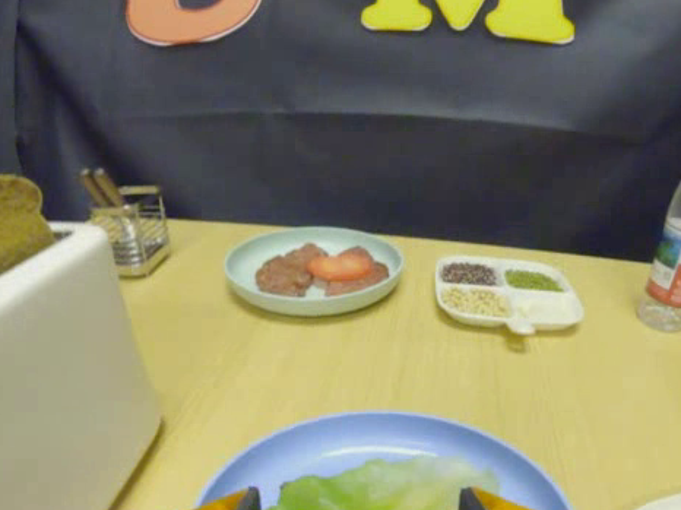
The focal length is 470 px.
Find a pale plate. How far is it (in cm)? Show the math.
Position in the image: (271, 244)
Opposite edges: (225, 271), (401, 271)
Size in the image = 401 - 225 = 176 px
Real size ≈ 20.1 cm
Distance from the camera = focal length * real size / size in the image = 470 * 20.1 / 176 = 53.7 cm
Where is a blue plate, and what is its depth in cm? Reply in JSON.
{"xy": [323, 446], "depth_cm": 27.4}
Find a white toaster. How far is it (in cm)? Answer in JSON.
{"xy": [31, 420], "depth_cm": 16.2}
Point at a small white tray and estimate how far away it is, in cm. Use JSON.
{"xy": [544, 310], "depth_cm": 47.4}
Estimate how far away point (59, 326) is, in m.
0.184
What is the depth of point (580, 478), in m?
0.270
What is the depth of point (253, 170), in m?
0.757
